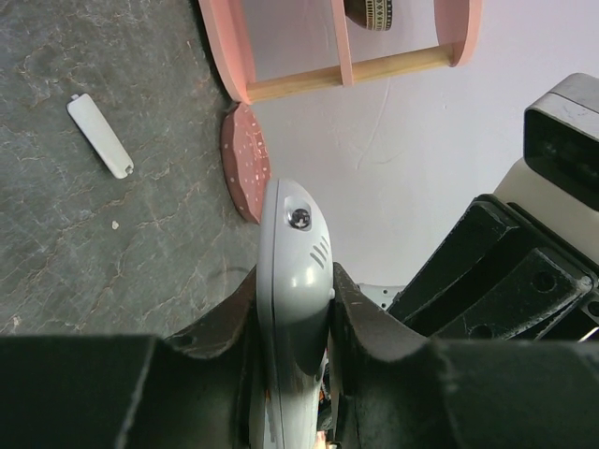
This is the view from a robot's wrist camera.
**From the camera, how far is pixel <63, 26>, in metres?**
0.246 metres

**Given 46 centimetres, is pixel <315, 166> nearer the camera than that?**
no

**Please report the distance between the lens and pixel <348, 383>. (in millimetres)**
80 millimetres

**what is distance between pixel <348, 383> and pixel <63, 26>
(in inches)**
11.6 inches

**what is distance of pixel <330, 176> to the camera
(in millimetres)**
759 millimetres

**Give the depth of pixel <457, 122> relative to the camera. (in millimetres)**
702 millimetres

